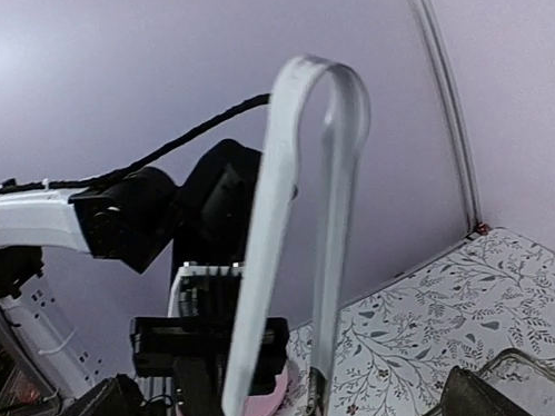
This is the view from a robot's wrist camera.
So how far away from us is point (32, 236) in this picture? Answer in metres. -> 0.316 meters.
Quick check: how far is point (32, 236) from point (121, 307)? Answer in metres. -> 0.405 meters.
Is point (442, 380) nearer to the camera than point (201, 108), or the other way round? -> Point (442, 380).
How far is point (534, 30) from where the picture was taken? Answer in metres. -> 0.429 meters.
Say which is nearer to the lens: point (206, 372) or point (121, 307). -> Point (206, 372).
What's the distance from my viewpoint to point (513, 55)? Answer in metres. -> 0.494 meters.
